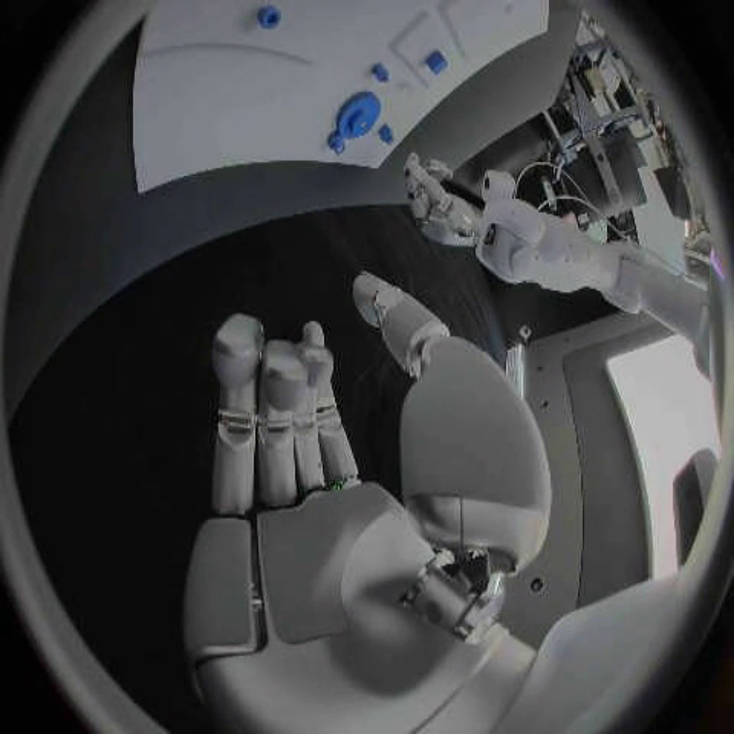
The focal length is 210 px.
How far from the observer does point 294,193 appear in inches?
11.17

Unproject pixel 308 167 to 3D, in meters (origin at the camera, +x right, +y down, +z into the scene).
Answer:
(-0.077, -0.234, 0.244)

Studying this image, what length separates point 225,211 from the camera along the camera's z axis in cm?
21.0

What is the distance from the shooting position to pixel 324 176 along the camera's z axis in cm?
29.3

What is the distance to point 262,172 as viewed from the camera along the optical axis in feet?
0.643

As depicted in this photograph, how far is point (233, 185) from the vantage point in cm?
18.2

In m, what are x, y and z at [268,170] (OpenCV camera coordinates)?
(-0.117, -0.199, 0.201)

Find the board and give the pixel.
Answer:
(214, 109)

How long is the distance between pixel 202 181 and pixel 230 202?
6.0 cm

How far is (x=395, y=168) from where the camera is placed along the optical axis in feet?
1.322

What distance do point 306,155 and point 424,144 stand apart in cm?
30.3

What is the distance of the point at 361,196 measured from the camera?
0.453 meters

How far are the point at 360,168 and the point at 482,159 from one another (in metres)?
1.474

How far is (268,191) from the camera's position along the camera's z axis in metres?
0.238
